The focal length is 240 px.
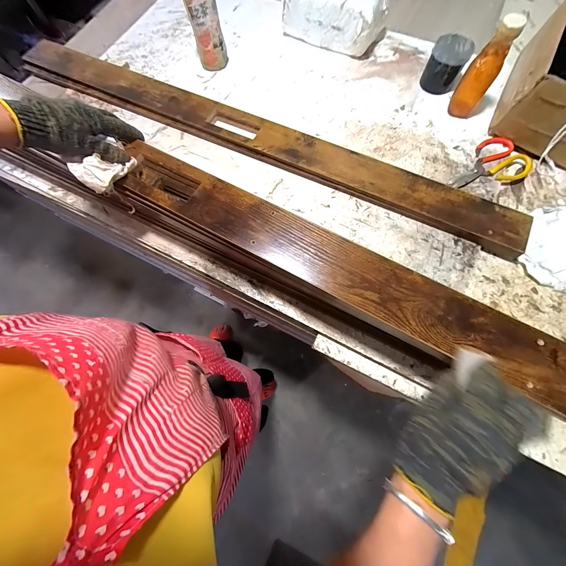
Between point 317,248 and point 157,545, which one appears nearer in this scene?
point 157,545

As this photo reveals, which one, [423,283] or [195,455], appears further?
[423,283]

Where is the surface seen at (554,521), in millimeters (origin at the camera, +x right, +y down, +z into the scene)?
(1203, 1058, 1079)

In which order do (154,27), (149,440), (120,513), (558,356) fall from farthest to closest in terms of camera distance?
(154,27) → (558,356) → (149,440) → (120,513)

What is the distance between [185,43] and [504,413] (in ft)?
3.511

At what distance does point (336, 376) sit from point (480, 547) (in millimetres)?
1020

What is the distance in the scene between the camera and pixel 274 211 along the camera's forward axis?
36.7 cm

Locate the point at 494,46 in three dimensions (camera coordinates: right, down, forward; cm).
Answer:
(39.5, -44.3, 45.5)

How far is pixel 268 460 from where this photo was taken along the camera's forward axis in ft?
3.971

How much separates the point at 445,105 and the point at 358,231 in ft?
1.336

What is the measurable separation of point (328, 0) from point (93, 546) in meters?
0.930

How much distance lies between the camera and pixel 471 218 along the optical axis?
0.467 meters

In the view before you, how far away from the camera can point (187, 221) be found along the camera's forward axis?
0.373 m

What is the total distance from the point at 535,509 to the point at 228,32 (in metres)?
2.237

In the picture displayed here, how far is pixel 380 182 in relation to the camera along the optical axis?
0.495 meters

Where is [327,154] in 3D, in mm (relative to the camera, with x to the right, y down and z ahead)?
(96, -274, 519)

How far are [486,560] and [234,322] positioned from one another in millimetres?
1606

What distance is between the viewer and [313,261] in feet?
1.121

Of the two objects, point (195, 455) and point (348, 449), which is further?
point (348, 449)

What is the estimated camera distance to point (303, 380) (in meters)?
1.240

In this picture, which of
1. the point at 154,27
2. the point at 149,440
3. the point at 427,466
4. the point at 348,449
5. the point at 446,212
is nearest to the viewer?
the point at 149,440

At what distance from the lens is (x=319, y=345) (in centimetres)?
43.8

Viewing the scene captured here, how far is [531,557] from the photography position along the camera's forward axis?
3.418 feet
